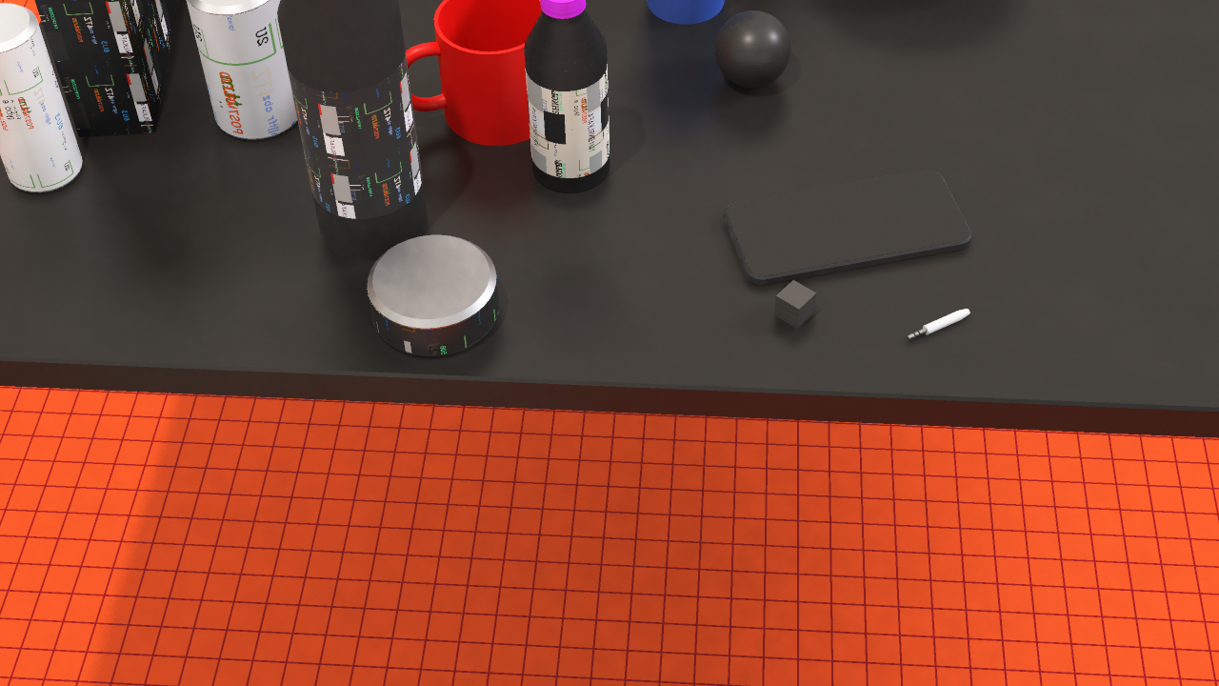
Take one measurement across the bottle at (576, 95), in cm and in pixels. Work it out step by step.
True size ≈ 5.5 cm
Opposite edges: (527, 97), (608, 95)
Size in the image = √((608 − 527)² + (97 − 95)²) = 81 px
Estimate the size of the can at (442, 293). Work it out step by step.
True size ≈ 8.4 cm
Opposite edges: (369, 304), (497, 286)
Size in the image = √((497 − 369)² + (304 − 286)²) = 129 px
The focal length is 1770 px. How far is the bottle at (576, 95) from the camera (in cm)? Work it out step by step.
Distance from the camera = focal length × true size / size in the image = 1770 × 5.5 / 81 = 120.2 cm
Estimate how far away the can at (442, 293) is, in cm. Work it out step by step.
Distance from the camera = focal length × true size / size in the image = 1770 × 8.4 / 129 = 115.3 cm
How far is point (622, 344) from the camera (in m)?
1.16
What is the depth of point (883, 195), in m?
1.24
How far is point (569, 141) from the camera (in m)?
1.22
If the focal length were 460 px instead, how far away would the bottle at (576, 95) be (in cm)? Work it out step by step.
Distance from the camera = focal length × true size / size in the image = 460 × 5.5 / 81 = 31.2 cm
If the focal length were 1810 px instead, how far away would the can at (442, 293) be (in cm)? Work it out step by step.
Distance from the camera = focal length × true size / size in the image = 1810 × 8.4 / 129 = 117.9 cm
